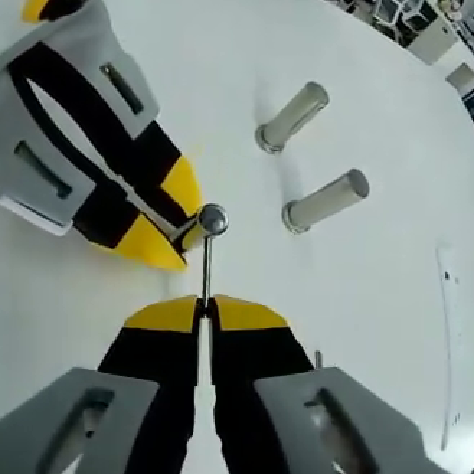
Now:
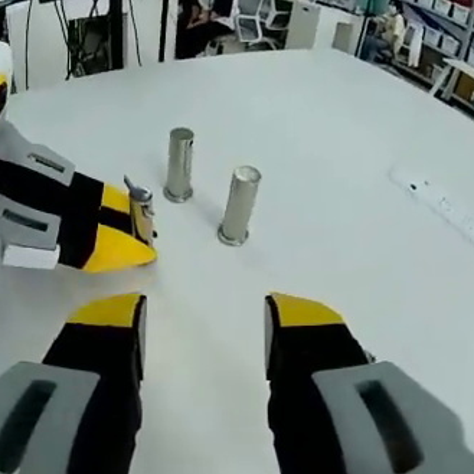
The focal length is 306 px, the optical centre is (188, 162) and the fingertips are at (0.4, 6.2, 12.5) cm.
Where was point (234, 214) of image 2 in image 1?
[315, 205]
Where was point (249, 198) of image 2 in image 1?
[343, 204]
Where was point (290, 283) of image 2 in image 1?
[303, 297]
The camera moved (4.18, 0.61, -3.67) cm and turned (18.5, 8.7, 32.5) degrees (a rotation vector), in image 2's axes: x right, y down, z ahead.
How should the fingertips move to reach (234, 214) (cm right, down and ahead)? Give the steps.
Same point in image 1: (315, 205)
Lens distortion: too large to triangulate
Estimated depth ~ 22.0 cm
Right of the camera = (x - centre x) * depth / focal length = (234 - 188) * 22.0 / 306 = 3.3 cm
Down from the camera = (y - centre y) * depth / focal length = (214 - 162) * 22.0 / 306 = 3.7 cm
From the fingertips = (right, down, depth) - fingertips = (3.3, 3.7, 22.0) - (0.4, 6.2, 12.5) = (2.9, -2.5, 9.5) cm
If I closed now, would that point be between the fingertips? no
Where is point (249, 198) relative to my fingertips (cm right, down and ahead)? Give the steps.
Same point in image 1: (343, 204)
Lens distortion: too large to triangulate
Estimated depth ~ 20.9 cm
Right of the camera = (x - centre x) * depth / focal length = (249 - 188) * 20.9 / 306 = 4.2 cm
Down from the camera = (y - centre y) * depth / focal length = (198 - 162) * 20.9 / 306 = 2.5 cm
From the fingertips = (right, down, depth) - fingertips = (4.2, 2.5, 20.9) - (0.4, 6.2, 12.5) = (3.8, -3.7, 8.4) cm
If I closed now, would that point be between the fingertips? no
